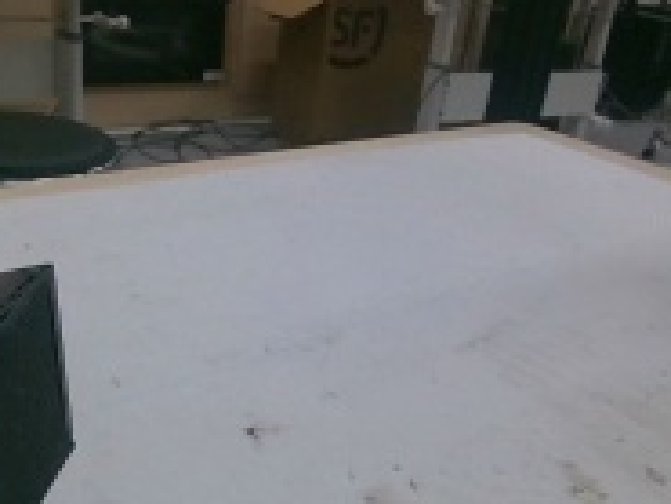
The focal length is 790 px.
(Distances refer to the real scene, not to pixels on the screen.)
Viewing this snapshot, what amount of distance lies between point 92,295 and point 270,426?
0.390 ft

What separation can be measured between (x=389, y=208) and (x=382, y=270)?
98 millimetres

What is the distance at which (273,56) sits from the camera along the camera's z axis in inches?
114.43

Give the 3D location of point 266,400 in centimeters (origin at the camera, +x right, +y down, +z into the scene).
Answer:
(-2.6, 5.6, 29.0)

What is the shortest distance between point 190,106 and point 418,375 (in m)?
2.595

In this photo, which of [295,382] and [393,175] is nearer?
[295,382]

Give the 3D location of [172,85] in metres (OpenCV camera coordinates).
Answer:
(-0.564, -0.572, 2.721)

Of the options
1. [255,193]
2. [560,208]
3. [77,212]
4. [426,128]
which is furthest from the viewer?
[426,128]

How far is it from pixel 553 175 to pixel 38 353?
0.581 metres

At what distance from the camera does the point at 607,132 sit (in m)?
3.314

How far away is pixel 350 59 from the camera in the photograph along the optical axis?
259.6 cm

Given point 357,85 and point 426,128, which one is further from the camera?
point 357,85

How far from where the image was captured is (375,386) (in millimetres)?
309

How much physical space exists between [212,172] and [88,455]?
11.89 inches

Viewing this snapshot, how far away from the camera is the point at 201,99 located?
280.9cm

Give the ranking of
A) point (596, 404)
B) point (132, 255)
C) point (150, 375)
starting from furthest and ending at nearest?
point (132, 255) → point (596, 404) → point (150, 375)

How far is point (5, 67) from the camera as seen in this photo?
6.122 feet

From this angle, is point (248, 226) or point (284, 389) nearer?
point (284, 389)

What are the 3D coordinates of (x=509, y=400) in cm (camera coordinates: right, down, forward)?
(6.9, 6.0, 31.4)

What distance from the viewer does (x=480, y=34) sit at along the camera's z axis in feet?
8.187

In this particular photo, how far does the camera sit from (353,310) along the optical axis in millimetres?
369

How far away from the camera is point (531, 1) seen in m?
1.459

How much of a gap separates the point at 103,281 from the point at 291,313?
0.089 metres
